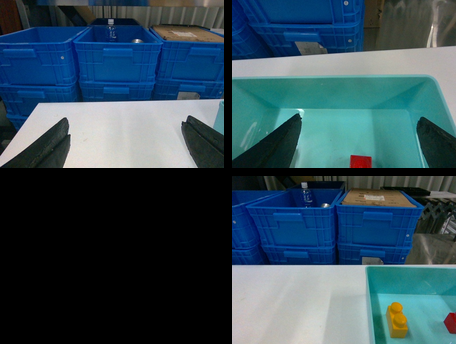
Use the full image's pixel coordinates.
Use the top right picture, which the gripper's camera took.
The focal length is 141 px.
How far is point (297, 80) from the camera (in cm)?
20.9
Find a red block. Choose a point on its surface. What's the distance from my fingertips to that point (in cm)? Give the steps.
Where the fingertips would meet: at (358, 119), depth ≈ 10.1 cm
Red block: at (360, 161), depth ≈ 18.0 cm
Ahead = object depth − fingertip depth = 18.0 − 10.1 = 7.9 cm
Right of the fingertips ≈ 1.1 cm
Down from the fingertips ≈ 7.2 cm
Straight-line distance = √(ahead² + right² + down²) = √(7.9² + 1.1² + 7.2²) = 10.7 cm
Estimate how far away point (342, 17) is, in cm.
34.3
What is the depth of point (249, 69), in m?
0.37
